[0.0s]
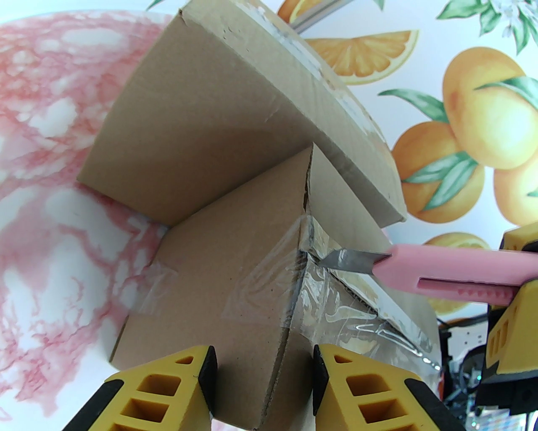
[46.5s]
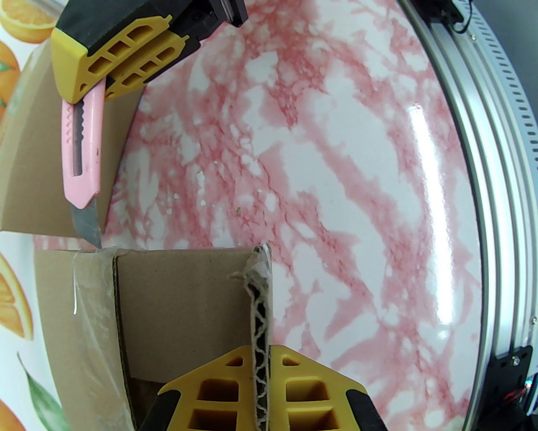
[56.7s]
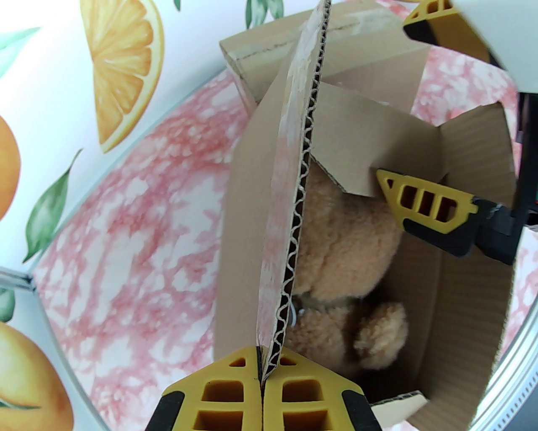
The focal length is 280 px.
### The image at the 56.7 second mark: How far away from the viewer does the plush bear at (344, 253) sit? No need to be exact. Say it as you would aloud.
eighteen centimetres

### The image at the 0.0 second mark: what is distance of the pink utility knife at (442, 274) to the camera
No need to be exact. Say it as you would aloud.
seven centimetres

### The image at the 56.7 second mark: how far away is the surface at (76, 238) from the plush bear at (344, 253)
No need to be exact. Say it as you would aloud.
forty-nine centimetres

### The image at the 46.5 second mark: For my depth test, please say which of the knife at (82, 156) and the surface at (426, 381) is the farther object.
the surface at (426, 381)

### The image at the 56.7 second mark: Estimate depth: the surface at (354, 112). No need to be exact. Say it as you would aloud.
fifteen centimetres

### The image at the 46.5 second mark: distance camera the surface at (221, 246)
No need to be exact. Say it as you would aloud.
twenty-nine centimetres

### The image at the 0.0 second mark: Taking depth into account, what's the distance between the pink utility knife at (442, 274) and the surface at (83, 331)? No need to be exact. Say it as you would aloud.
twenty-two centimetres

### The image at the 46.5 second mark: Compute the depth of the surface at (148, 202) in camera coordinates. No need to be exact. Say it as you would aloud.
thirty-three centimetres

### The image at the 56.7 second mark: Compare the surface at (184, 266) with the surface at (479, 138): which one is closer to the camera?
the surface at (479, 138)

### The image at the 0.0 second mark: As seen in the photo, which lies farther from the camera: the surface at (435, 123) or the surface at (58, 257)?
the surface at (435, 123)

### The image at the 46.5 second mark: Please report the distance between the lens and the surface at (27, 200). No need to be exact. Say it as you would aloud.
twenty-two centimetres

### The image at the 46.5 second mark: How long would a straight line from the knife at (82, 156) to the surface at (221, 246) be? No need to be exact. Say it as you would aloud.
nineteen centimetres

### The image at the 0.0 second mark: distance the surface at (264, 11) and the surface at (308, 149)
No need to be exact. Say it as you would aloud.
eleven centimetres

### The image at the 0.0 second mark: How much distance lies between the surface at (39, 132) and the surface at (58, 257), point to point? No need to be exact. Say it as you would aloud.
eleven centimetres

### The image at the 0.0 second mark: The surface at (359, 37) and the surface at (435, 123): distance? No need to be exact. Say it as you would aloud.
twenty-nine centimetres

